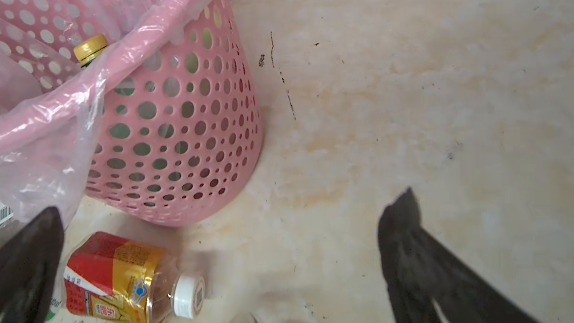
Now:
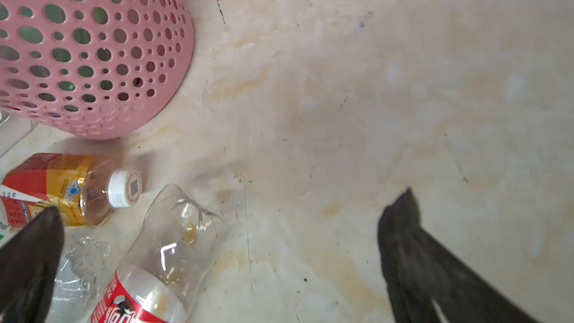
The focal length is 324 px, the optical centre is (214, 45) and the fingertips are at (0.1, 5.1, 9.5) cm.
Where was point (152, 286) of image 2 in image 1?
out of view
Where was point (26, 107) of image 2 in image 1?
[109, 199]
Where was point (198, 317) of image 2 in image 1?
out of view
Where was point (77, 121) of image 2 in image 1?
[149, 213]
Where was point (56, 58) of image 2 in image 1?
[155, 166]
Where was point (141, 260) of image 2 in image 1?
out of view
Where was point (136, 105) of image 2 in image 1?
[206, 202]
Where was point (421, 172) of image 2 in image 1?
out of view
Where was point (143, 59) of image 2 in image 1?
[224, 162]
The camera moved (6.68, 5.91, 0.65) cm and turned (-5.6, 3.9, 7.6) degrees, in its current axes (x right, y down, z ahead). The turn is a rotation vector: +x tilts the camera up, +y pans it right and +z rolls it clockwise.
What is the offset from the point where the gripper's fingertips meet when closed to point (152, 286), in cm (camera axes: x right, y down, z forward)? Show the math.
Match in image 1: out of view, so can't triangulate
Depth: about 23.3 cm
Right of the camera: about -4.5 cm
Down from the camera: about 16.2 cm
Offset = (right, down, depth) - fingertips = (-4.5, 16.2, 23.3) - (0.1, 5.1, 9.5) = (-4.6, 11.1, 13.8) cm
Would the fingertips close on that exact spot? no
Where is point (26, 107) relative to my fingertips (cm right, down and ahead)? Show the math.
Match in image 1: (109, 199)
Lens distortion: small
Corrected for the turn = (109, 199) rotated by (5.6, -3.9, -7.6) degrees = (108, 178)
Shift in x = 108 - 26 = 82 px
Pixels from centre = 108 - 214 = -106 px
Depth = (focal length * move right - pixels from centre * move ahead) / shift = (324 * 6.68 - (-106) * 0.65) / 82 = (2164.32 - (-68.9)) / 82 = 2233.22 / 82 = 27.2 cm
Right of the camera: about -15.9 cm
Down from the camera: about 4.9 cm
Offset = (right, down, depth) - fingertips = (-15.9, 4.9, 27.2) - (0.1, 5.1, 9.5) = (-16.0, -0.2, 17.7) cm
Would the fingertips close on that exact spot? no
